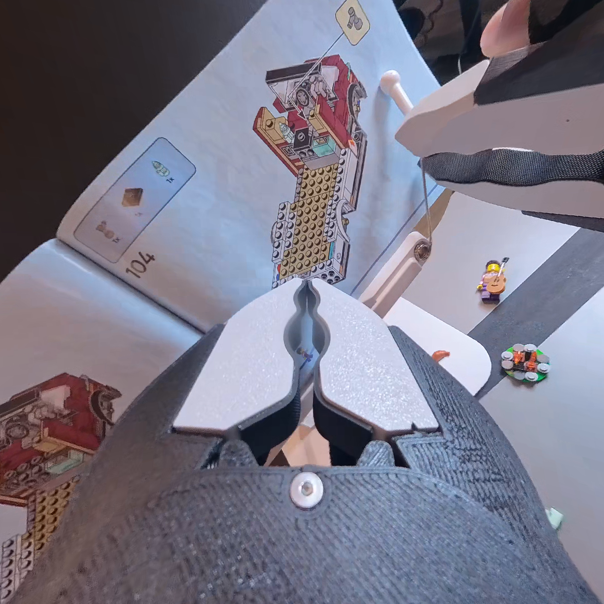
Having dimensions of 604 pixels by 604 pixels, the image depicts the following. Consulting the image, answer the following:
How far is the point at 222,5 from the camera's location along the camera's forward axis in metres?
0.113

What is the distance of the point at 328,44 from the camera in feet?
0.424

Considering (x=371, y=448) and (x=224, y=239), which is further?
(x=224, y=239)

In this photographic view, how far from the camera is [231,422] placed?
0.214 ft

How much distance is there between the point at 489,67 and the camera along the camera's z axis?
0.085 metres

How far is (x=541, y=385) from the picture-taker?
221mm

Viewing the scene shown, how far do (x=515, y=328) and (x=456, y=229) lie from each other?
14.4 centimetres

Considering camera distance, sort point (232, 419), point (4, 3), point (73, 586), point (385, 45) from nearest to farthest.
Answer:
point (73, 586) → point (232, 419) → point (4, 3) → point (385, 45)

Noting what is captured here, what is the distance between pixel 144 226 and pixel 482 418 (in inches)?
5.04

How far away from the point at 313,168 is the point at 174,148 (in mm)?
61

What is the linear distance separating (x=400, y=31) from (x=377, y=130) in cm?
5.1

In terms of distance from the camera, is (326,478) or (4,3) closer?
(326,478)

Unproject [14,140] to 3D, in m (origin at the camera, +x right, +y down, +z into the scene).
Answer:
(-0.102, -0.058, 0.101)

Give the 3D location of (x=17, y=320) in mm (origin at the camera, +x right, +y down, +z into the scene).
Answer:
(-107, 7, 107)

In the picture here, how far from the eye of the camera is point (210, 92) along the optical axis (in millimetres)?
113

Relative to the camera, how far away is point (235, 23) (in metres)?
0.116

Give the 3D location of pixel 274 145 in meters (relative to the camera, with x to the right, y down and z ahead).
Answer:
(-0.012, -0.071, 0.126)

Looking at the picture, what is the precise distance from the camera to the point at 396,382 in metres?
0.075

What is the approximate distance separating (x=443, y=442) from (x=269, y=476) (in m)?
0.039

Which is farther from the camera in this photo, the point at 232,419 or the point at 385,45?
the point at 385,45

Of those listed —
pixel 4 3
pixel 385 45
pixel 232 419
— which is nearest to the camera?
pixel 232 419

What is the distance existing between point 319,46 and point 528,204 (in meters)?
0.120

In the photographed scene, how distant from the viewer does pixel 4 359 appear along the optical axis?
10.8cm
